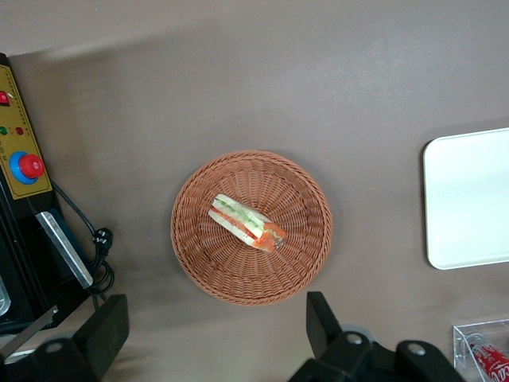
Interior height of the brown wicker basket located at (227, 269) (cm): 4.2 cm
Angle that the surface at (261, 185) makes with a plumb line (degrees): 88 deg
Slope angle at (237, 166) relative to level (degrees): 55 deg
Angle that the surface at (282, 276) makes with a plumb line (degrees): 48 deg
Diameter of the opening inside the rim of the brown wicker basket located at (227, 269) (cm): 27.3 cm
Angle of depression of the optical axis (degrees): 80 deg
